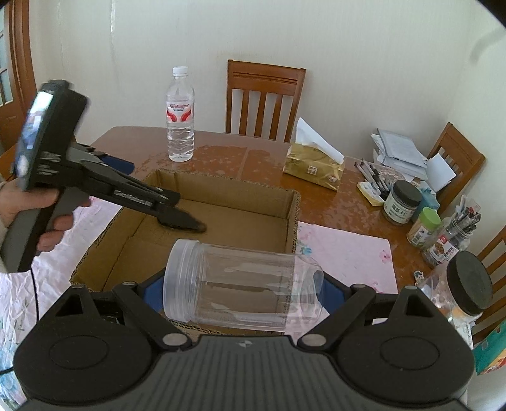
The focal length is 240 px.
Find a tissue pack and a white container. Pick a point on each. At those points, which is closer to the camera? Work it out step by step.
Tissue pack: pixel (306, 163), depth ≈ 48.3 cm
White container: pixel (231, 287), depth ≈ 10.6 cm
Depths: 10.6 < 48.3
Closer: white container
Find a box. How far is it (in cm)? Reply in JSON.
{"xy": [243, 214], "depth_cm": 40.5}
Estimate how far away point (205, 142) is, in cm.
59.8
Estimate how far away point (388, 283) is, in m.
0.332
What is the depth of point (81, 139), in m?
1.471
